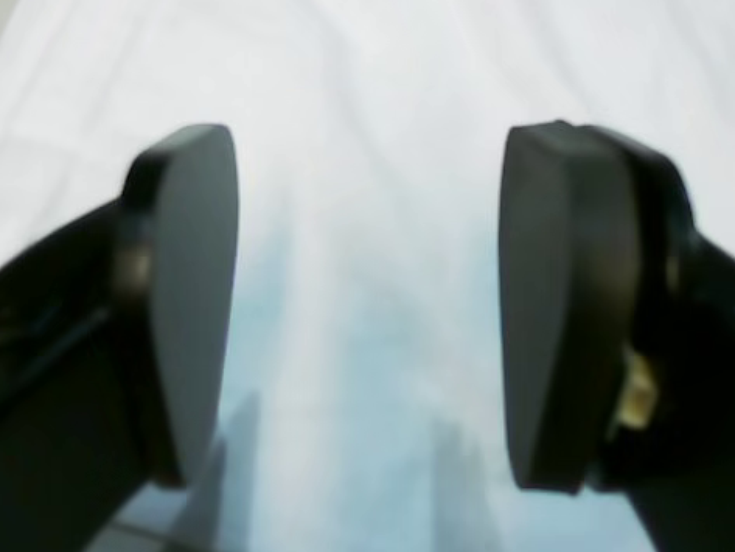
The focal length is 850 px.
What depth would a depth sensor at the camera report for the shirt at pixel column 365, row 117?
20.1 cm
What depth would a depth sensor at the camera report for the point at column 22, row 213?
17.2 cm
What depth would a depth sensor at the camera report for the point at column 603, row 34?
22.5 cm
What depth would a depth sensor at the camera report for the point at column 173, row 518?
16.2 cm
